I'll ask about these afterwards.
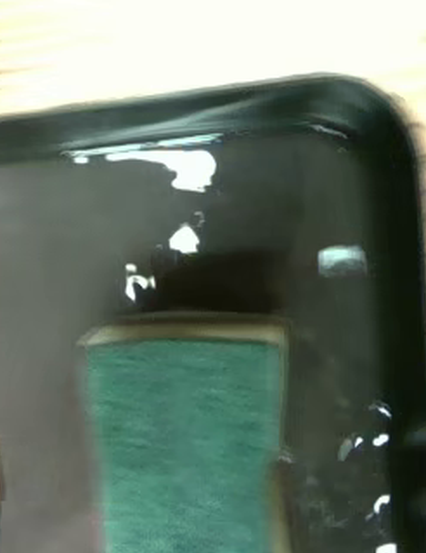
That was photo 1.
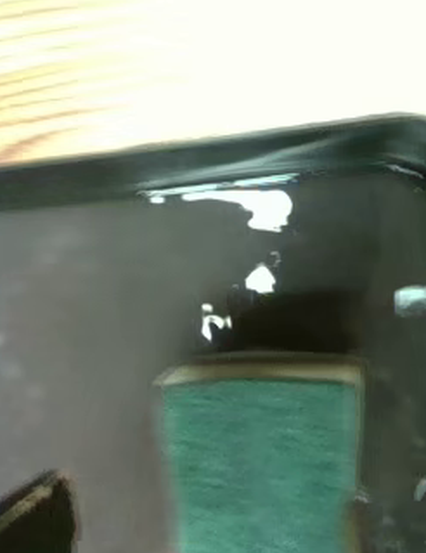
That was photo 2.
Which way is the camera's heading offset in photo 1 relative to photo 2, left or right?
right
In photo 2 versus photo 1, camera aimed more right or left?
left
